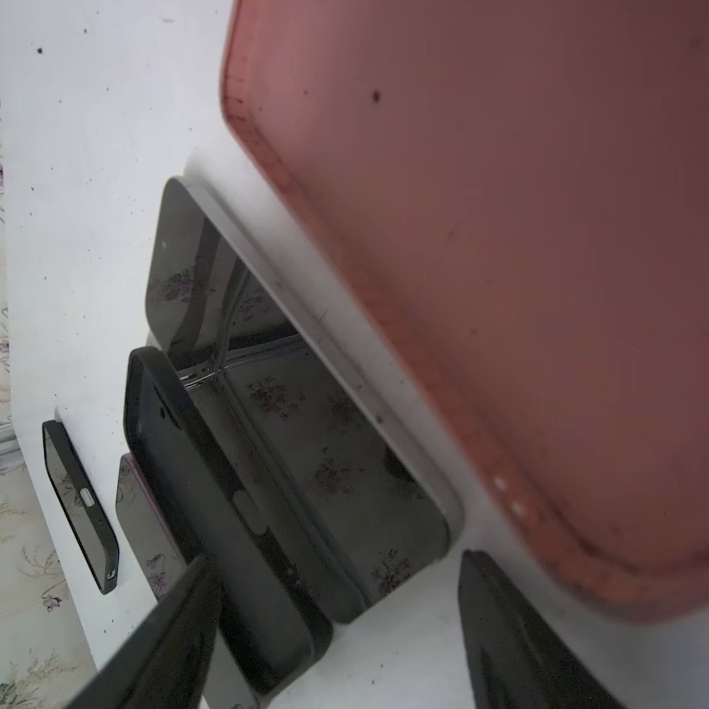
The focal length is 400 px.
How far should the hand move laterally to line up with the dark-cased phone located at (84, 513)?
Left: 214 millimeters.
What is the projected distance from the fingertips to the dark-cased phone located at (84, 513) along the approach direction?
184 millimeters.
